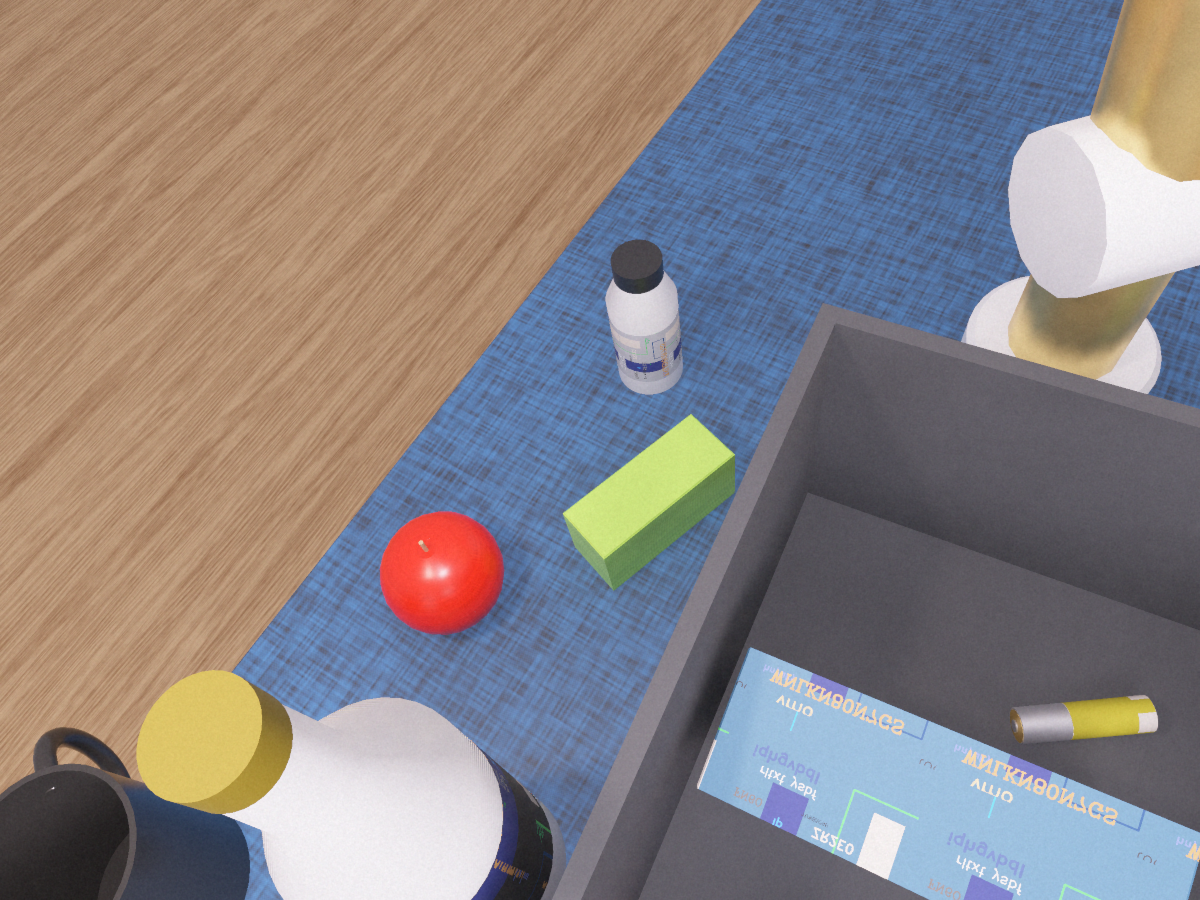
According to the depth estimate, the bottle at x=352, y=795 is 0.255 metres from the camera.
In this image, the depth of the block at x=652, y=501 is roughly 0.503 metres.
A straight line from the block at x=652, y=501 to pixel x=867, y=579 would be 0.132 metres long.
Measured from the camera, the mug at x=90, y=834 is 0.468 metres away.
